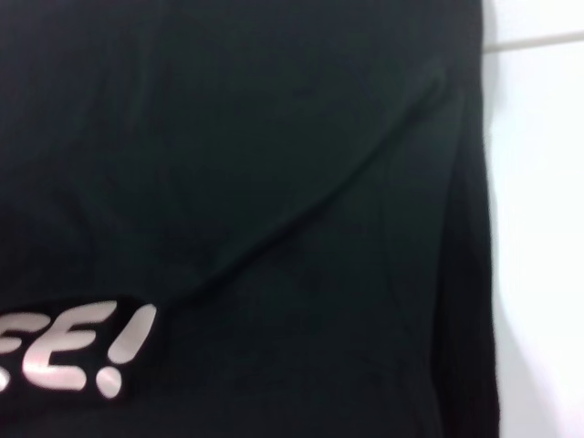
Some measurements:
Range to the surface at 122,388 in m?
Answer: It's 0.267 m away.
Work out how far the surface at 361,238 is from the camera's viewpoint. Report lengths in m.
Answer: Maybe 0.266 m.
What is the Euclidean distance between the surface at 6,21 and the surface at 526,27 in m?
Answer: That's roughly 0.416 m.
What distance separates the surface at 6,21 from the camera in m?
Answer: Looks like 0.475 m.
Tell me the distance from the camera to the surface at 393,185. Report lengths in m.
Answer: Looks like 0.277 m.
Range to the surface at 140,322 in m?
Answer: Its depth is about 0.279 m.
What depth would a depth sensor at the camera report for the surface at 268,298 in m?
Answer: Its depth is about 0.269 m.
For this image, determine the depth of the surface at 526,27. Report lengths in m.
Answer: The surface at 526,27 sits about 0.303 m away.
